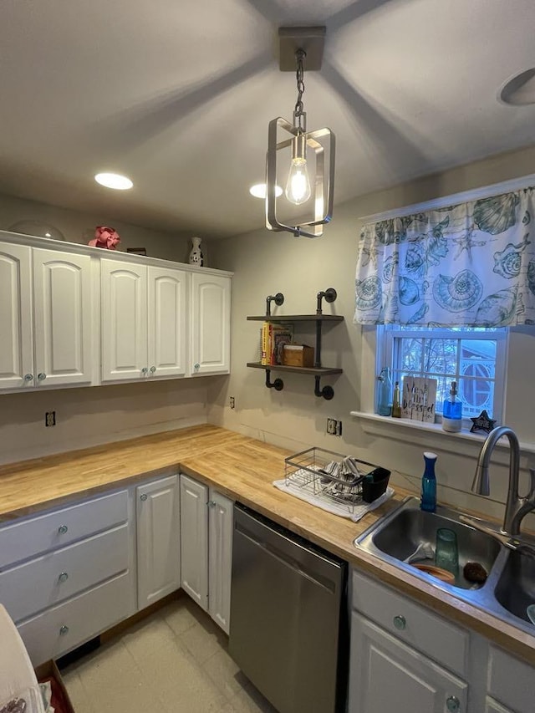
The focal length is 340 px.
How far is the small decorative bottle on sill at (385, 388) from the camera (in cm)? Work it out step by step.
Endpoints: (385, 367), (383, 416)
Real size ≈ 26.4 cm
Size in the image = √((385 - 383)² + (416 - 367)²) = 49 px
Depth = focal length × real size / size in the image = 340 × 26.4 / 49 = 183.2 cm
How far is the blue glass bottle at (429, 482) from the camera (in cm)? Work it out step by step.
Endpoints: (429, 452), (428, 512)
Real size ≈ 26.5 cm
Size in the image = √((429 - 428)² + (512 - 452)²) = 60 px
Depth = focal length × real size / size in the image = 340 × 26.5 / 60 = 150.2 cm
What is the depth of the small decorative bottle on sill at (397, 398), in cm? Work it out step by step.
Endpoints: (396, 382), (396, 418)
Real size ≈ 19.1 cm
Size in the image = 418 - 382 = 36 px
Depth = focal length × real size / size in the image = 340 × 19.1 / 36 = 180.4 cm
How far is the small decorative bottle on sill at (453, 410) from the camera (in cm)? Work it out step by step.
Endpoints: (453, 381), (451, 432)
Real size ≈ 24.0 cm
Size in the image = √((453 - 451)² + (432 - 381)²) = 51 px
Depth = focal length × real size / size in the image = 340 × 24.0 / 51 = 160.0 cm
